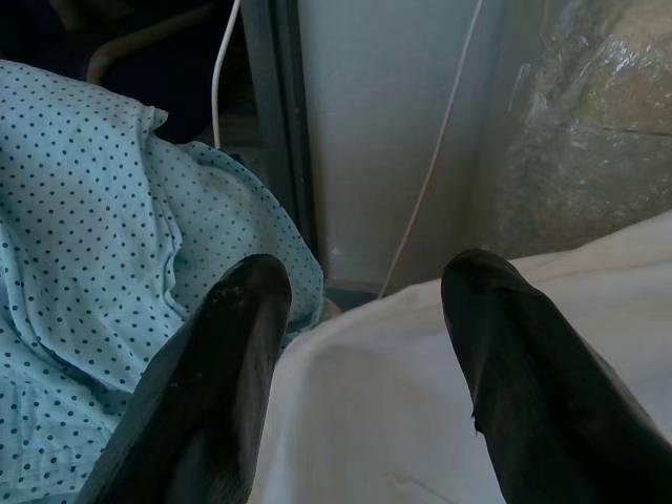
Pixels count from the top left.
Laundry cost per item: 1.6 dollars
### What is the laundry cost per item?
The laundry cost is 1.6 dollars per item.

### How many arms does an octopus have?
An octopus has eight arms.

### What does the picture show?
Two dark gripper fingers reach over white fabric, with a light blue dotted cloth on the left and crinkled clear plastic at the upper right.

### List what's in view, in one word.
Fabric

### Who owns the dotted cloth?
The photo can't tell me who owns it.

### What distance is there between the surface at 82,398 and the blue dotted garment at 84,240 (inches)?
2.8 inches.

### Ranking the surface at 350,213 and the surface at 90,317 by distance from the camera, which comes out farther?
The surface at 350,213.

